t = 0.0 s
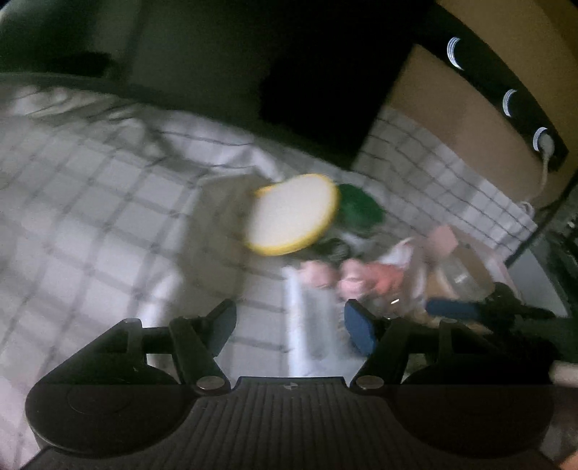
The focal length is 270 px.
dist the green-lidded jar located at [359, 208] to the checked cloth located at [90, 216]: 26.1 cm
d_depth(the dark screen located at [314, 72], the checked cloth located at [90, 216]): 6.7 cm
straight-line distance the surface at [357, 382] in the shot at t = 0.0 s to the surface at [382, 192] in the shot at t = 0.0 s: 39.0 cm
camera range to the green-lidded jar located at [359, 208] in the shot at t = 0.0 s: 27.7 cm
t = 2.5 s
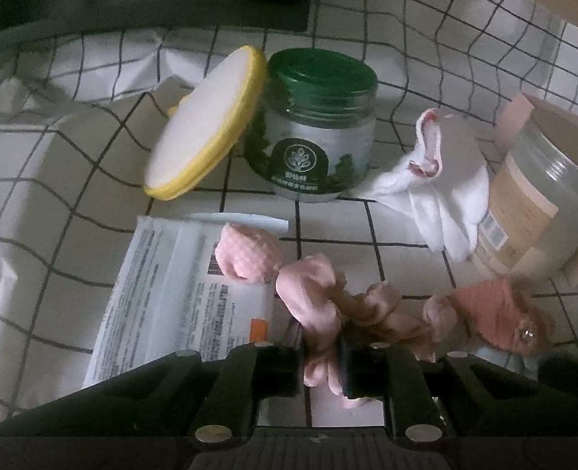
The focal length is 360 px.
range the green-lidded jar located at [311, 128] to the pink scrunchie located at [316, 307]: 10.0 cm
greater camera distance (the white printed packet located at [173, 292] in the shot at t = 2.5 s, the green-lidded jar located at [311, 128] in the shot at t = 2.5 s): the green-lidded jar
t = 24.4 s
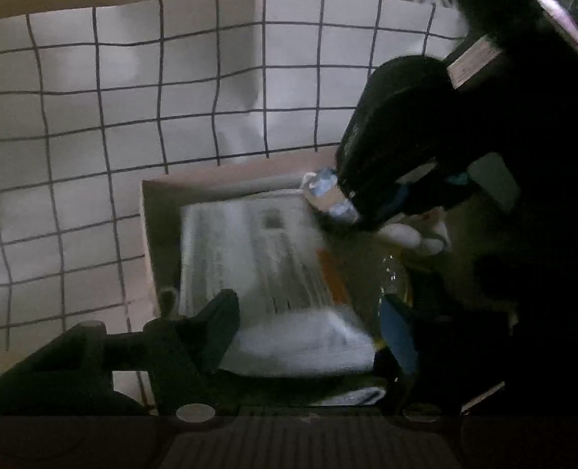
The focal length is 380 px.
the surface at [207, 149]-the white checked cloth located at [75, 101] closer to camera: the white checked cloth located at [75, 101]
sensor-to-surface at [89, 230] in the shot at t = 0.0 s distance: 17.6 cm
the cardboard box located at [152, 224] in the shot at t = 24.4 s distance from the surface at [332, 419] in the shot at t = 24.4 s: 17.7 cm
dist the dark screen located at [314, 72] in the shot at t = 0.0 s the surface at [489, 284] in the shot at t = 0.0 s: 31.0 cm
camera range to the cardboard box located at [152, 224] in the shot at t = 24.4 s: 21.1 cm
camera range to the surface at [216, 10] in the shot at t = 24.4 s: 24.2 cm
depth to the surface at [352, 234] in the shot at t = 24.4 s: 21.5 cm
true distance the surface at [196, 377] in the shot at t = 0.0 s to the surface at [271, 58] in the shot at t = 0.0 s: 29.2 cm
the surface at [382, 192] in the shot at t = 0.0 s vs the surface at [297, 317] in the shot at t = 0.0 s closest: the surface at [297, 317] in the shot at t = 0.0 s
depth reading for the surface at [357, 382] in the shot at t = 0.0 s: 6.0 cm
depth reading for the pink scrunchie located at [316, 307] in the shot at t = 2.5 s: 13.2 cm
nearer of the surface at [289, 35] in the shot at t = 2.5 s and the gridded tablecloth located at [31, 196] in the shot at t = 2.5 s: the gridded tablecloth located at [31, 196] in the shot at t = 2.5 s
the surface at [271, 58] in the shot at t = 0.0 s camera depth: 24.2 cm
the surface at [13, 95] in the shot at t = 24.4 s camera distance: 21.7 cm
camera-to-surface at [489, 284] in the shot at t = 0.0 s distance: 24.7 cm
